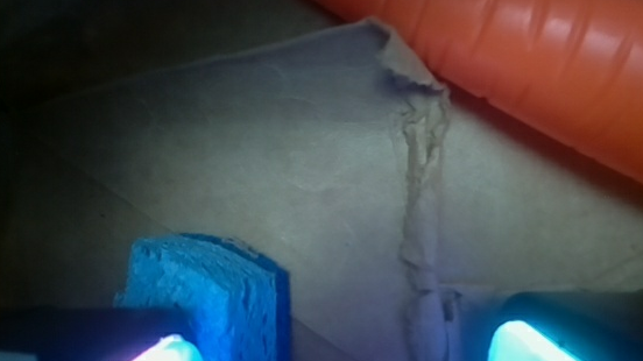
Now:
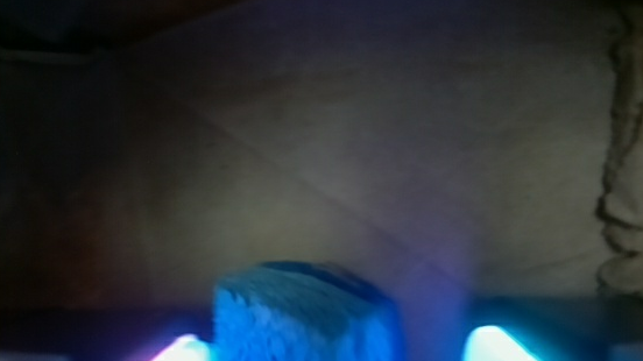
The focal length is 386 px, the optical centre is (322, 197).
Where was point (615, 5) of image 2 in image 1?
[398, 92]
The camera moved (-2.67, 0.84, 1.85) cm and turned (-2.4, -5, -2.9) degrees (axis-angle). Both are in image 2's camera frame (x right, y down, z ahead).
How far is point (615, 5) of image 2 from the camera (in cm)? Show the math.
In image 1: (398, 92)
Lens distortion: too large to triangulate
Estimated depth ≈ 6.2 cm
